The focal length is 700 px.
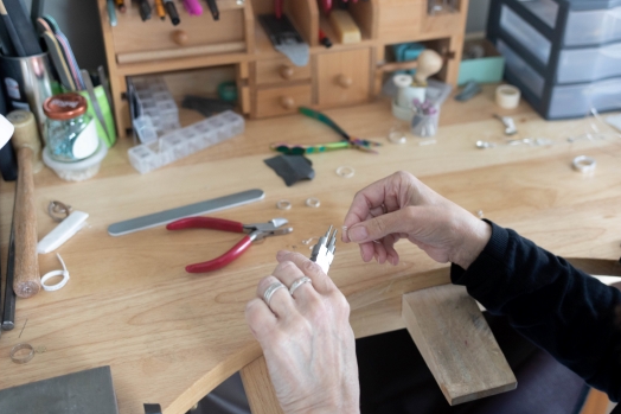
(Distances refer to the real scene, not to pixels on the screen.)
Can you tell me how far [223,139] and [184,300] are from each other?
407 millimetres

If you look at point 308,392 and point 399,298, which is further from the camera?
point 399,298

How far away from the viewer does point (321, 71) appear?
1.28 metres

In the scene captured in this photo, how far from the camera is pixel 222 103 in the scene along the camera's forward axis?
133cm

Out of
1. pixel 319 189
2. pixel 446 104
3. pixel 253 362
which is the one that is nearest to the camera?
pixel 253 362

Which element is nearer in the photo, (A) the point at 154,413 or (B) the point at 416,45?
(A) the point at 154,413

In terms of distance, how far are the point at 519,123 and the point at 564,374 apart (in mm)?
463

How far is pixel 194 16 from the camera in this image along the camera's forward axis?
3.82 ft

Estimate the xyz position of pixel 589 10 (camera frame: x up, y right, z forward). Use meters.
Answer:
(0.34, 0.48, 1.19)

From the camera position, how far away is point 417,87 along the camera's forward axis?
1.27 meters

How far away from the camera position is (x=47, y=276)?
94 centimetres

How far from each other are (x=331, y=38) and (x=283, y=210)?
39 centimetres

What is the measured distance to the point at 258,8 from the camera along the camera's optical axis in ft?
4.44

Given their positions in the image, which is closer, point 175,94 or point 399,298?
point 399,298

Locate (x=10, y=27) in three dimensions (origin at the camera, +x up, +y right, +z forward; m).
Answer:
(0.27, -0.45, 1.05)

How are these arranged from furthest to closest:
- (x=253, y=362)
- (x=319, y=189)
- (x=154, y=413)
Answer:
(x=319, y=189) → (x=253, y=362) → (x=154, y=413)

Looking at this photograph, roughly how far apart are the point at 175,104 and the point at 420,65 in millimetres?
461

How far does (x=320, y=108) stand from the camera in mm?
1326

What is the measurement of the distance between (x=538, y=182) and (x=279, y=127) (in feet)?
1.53

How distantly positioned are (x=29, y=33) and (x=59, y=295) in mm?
427

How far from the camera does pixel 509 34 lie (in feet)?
4.55

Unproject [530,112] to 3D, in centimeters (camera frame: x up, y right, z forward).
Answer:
(18, 42, 133)

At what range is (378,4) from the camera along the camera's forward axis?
1227 millimetres
